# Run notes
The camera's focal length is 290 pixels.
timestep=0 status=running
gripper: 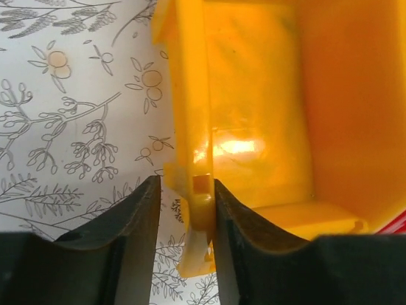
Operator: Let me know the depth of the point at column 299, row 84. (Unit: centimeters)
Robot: Approximately 21.4cm.
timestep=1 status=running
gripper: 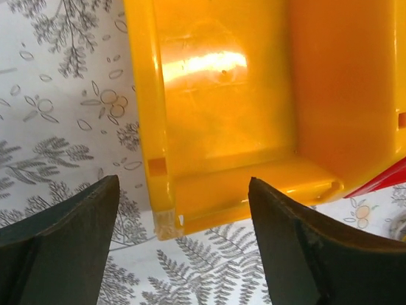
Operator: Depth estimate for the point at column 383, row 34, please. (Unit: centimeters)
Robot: Somewhere near 12.9cm.
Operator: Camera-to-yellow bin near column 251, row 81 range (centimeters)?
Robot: Its depth is about 19.2cm.
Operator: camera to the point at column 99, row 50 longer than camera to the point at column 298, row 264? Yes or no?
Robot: Yes
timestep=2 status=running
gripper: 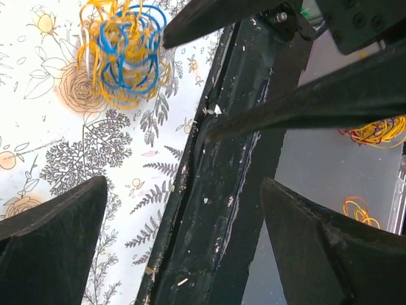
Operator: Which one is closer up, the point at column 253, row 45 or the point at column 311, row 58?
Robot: The point at column 253, row 45.
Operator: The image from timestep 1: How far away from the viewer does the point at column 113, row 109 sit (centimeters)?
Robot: 17.4cm from the camera.
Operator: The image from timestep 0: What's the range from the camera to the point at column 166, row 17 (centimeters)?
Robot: The point at column 166, row 17 sits about 14.4cm away.
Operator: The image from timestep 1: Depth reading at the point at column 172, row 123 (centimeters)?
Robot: It's roughly 18.2cm from the lens.
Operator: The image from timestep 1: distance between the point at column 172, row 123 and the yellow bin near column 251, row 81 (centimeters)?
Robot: 5.9cm or so.
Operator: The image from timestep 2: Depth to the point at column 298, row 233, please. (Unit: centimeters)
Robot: It's about 10.3cm away.
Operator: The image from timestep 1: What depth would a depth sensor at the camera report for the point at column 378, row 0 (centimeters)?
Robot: Somewhere near 12.8cm.
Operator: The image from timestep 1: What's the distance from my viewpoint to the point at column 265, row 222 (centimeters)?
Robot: Looks like 12.3cm.
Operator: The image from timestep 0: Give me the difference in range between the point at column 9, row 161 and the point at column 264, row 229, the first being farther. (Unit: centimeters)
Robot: Around 7.8cm deeper.
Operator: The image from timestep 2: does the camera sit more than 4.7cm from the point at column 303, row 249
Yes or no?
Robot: Yes
